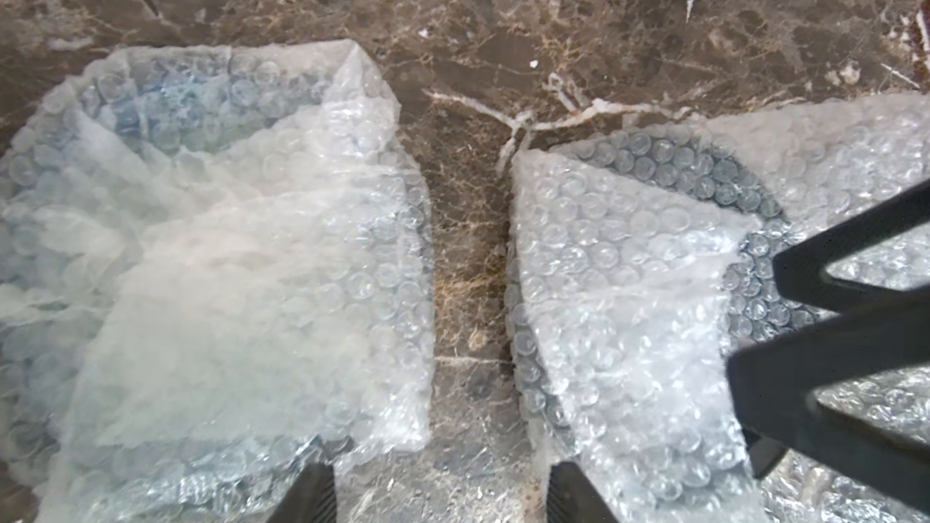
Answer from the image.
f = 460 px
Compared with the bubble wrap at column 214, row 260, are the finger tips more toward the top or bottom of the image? bottom
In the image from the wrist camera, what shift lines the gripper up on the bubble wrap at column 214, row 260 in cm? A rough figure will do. 7 cm to the left, 2 cm up
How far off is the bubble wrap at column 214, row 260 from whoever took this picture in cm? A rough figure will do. 14 cm
